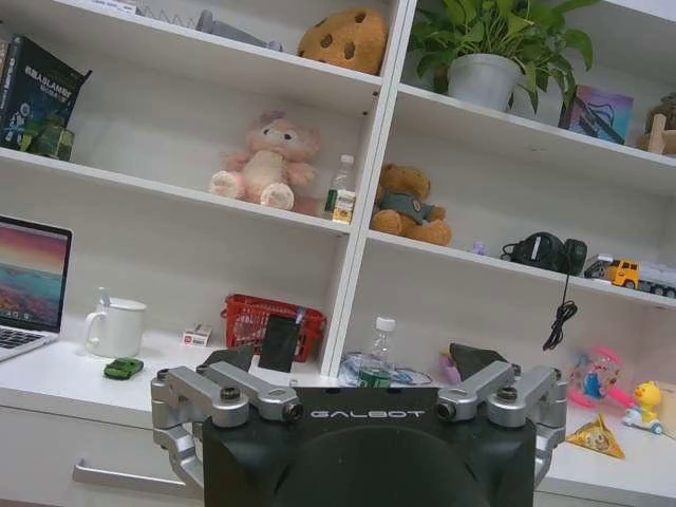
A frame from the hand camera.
<question>From the camera's viewpoint, is the surface at <135, 60> closer in than the car at <124, 369>? Reply YES or NO.</question>
<answer>NO.</answer>
<question>How far away from the viewer does the surface at <255, 283> sit? No need to be exact. Spell it out.</question>
<answer>One hundred sixteen centimetres.</answer>
<question>I need to know: is the surface at <298, 145> over 45 centimetres from the camera? Reply YES or NO.</question>
<answer>YES.</answer>
<question>Report the depth value at the surface at <444, 158>. No need to be exact. Spell it out.</question>
<answer>One hundred twenty-one centimetres.</answer>
<question>For this image, determine the depth of the surface at <19, 102>. No need to be exact. Spell it out.</question>
<answer>Ninety-four centimetres.</answer>
